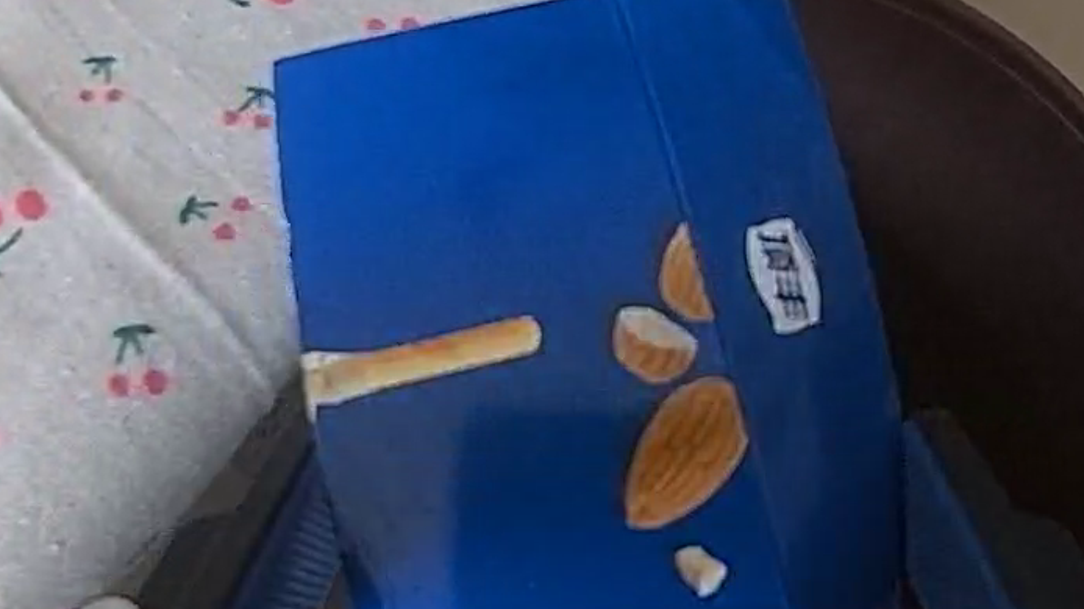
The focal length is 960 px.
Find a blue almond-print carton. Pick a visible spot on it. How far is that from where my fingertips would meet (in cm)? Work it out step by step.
Where the fingertips would meet: at (617, 438), depth: about 13.1 cm
Blue almond-print carton: at (595, 342), depth: about 10.5 cm
Forward = object depth - fingertip depth = 10.5 - 13.1 = -2.6 cm
Right of the fingertips: about -0.2 cm
Down from the fingertips: about -1.8 cm
Straight-line distance = sqrt(forward^2 + right^2 + down^2) = sqrt((-2.6)^2 + (-0.2)^2 + (-1.8)^2) = 3.2 cm
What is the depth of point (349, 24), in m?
0.191
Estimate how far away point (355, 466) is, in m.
0.102
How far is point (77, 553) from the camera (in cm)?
12.3
